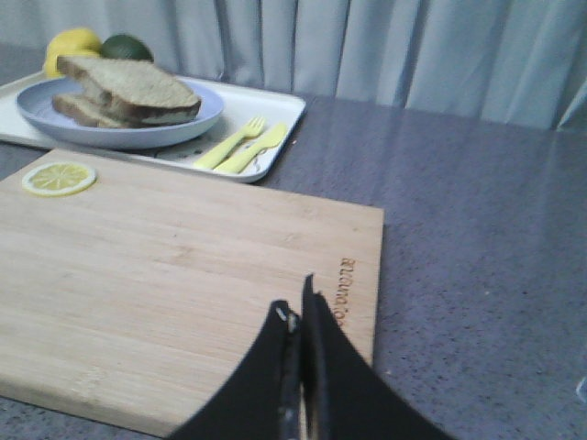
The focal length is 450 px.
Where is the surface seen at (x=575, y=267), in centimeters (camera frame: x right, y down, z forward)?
(24.6, 5.0, 39.4)

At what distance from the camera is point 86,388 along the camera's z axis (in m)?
0.233

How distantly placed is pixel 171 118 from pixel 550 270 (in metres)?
0.391

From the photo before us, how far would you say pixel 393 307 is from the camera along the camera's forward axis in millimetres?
327

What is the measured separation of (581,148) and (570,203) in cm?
19.5

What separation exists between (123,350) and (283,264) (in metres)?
0.123

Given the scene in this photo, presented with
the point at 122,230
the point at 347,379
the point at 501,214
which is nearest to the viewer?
the point at 347,379

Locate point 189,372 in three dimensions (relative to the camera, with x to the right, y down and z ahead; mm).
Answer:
(-55, 88, 246)

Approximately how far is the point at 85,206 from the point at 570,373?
1.217 feet

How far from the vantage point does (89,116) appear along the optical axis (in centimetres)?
48.3

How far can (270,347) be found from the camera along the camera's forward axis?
88 millimetres

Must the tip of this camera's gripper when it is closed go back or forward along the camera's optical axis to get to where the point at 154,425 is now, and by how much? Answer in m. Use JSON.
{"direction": "forward", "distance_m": 0.109}

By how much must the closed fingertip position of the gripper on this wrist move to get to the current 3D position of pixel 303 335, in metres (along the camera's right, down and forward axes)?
(0.000, -0.006, -0.023)

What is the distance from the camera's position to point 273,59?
0.722 metres

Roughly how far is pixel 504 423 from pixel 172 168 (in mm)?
347

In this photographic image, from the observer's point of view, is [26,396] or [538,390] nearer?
[26,396]

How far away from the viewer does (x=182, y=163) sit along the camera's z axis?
48.0 cm

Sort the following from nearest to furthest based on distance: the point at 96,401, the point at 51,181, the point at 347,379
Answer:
the point at 347,379, the point at 96,401, the point at 51,181

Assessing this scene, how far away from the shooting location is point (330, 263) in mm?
337

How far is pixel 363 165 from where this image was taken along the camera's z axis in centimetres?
53.2

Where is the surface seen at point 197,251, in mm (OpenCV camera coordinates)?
(-69, 31, 334)

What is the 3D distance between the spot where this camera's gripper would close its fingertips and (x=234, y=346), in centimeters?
15.8

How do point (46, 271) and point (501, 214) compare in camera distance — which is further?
point (501, 214)

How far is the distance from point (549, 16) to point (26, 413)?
0.718 meters

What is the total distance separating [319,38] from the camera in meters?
0.693

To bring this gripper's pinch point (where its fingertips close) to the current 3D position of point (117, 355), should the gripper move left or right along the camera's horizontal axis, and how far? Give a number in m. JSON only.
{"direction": "left", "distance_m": 0.098}

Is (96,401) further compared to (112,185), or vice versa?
(112,185)
